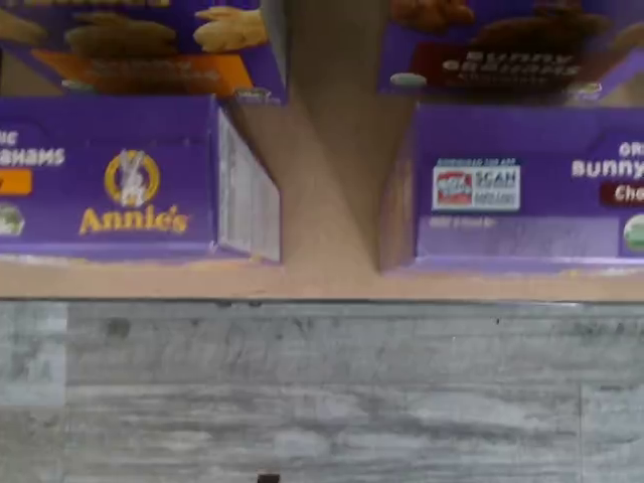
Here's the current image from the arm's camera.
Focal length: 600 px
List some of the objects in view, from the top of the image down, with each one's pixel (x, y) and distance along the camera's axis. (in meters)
1. purple cracker box: [237, 48], 0.293 m
2. purple cracker box: [586, 49], 0.297 m
3. purple cracker box: [167, 179], 0.179 m
4. purple cracker box: [469, 189], 0.176 m

